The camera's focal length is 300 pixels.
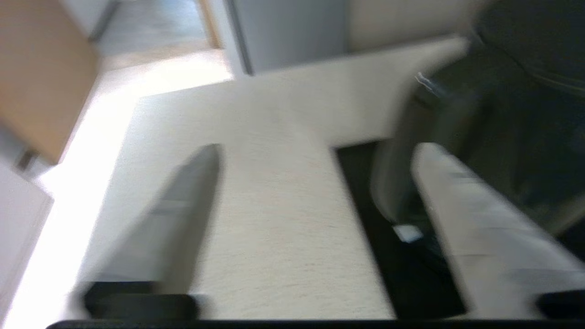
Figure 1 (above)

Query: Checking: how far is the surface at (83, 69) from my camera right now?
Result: 2278 millimetres
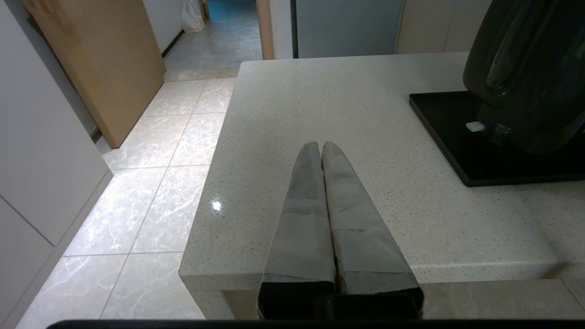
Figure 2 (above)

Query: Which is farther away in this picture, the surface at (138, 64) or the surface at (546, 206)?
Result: the surface at (138, 64)
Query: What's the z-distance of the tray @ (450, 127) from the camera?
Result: 506 millimetres
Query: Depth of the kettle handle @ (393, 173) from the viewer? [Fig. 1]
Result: 230 millimetres
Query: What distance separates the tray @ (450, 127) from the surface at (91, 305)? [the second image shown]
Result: 1449 millimetres
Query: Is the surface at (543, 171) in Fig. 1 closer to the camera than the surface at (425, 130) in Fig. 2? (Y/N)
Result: Y
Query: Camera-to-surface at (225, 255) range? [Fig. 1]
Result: 386 millimetres
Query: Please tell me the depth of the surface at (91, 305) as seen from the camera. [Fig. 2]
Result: 1210 millimetres
